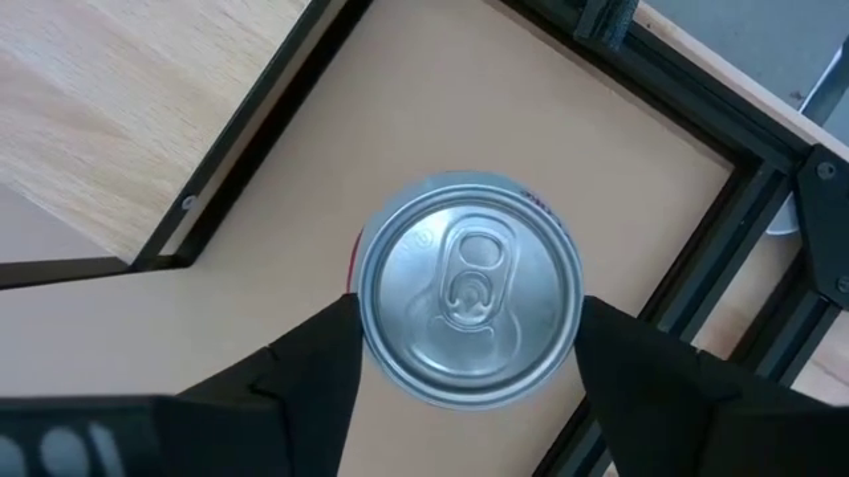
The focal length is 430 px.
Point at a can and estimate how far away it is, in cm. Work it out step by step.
Pixel: (467, 278)
Edge pixels: (431, 176), (506, 401)
Apparent span = sqrt((506 - 431)^2 + (401 - 176)^2) = 237 px
True span: about 5.6 cm
Depth = focal length * true span / apparent span = 430 * 5.6 / 237 = 10.2 cm
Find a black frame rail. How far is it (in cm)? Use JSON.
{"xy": [767, 153], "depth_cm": 22.3}
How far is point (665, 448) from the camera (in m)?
0.070
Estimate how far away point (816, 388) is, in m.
0.230
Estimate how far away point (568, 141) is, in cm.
22.7
